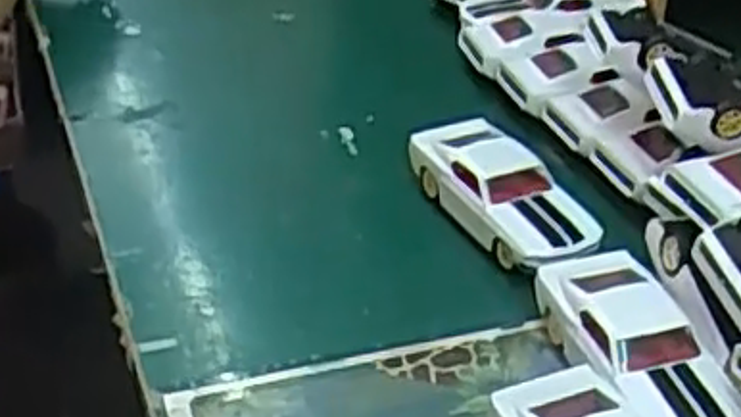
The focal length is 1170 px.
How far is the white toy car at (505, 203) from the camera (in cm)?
62.3
